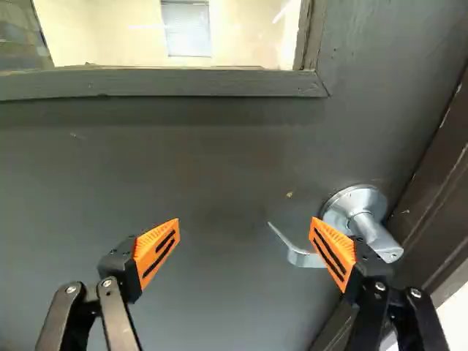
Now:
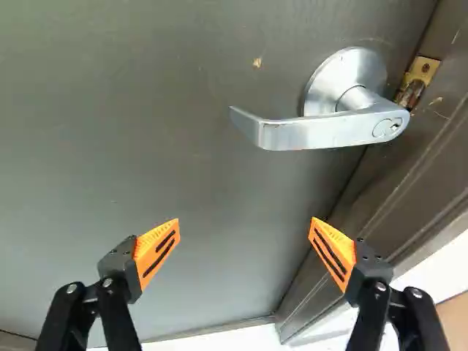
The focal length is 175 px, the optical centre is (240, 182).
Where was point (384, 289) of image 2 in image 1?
on the gripper
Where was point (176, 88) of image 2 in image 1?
[238, 203]
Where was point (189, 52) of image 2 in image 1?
[249, 188]
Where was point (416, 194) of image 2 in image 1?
[402, 273]
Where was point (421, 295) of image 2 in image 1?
on the gripper
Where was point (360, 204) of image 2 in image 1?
hidden
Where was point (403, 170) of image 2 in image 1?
hidden
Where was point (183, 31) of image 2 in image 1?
[248, 180]
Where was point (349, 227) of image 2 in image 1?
hidden
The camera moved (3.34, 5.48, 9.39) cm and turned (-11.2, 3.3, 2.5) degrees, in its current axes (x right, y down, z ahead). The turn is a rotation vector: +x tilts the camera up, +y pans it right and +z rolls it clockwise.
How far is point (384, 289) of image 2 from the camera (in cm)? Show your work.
In image 1: it moves with the camera, so can't triangulate
Estimated depth: about 10.1 cm
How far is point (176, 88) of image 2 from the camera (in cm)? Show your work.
In image 1: (238, 203)
Lens distortion: small
Corrected for the turn = (238, 203) rotated by (11.2, -3.3, -2.5) degrees = (228, 169)
Parallax in y = 169 - 88 = 81 px
Pixels from centre = 169 - 182 = -13 px
Depth = (focal length * move down - pixels from centre * move ahead) / parallax = (175 * 5.48 - (-13) * 9.39) / 81 = (959 - (-122.07)) / 81 = 1081.07 / 81 = 13.3 cm
